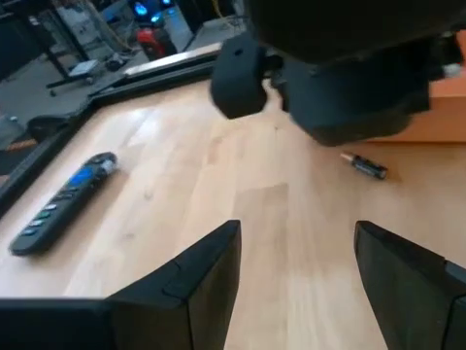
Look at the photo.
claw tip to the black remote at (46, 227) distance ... 29.2 cm
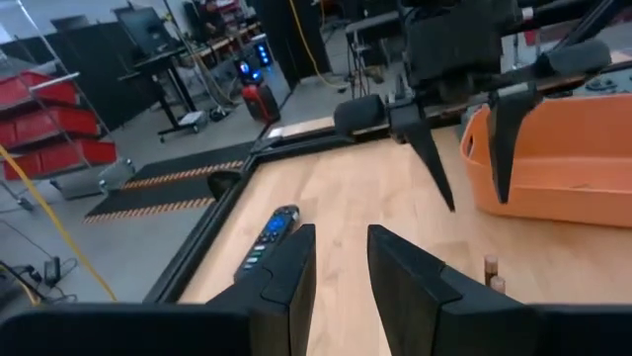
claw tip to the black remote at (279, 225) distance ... 32.9 cm
